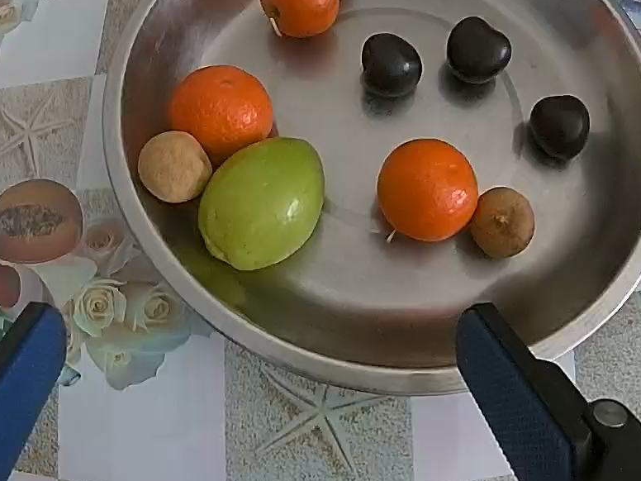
Question: Out of the tan round fruit at (x=174, y=169) and the green fruit at (x=261, y=202), which is larger in reality?
Answer: the green fruit

Question: What should the robot do to move the tan round fruit at (x=174, y=169) to where the green fruit at (x=261, y=202) is? Give the distances along the camera's left/right, up/down and forward/back.
Answer: right by 1.1 inches, down by 0.4 inches and back by 0.3 inches

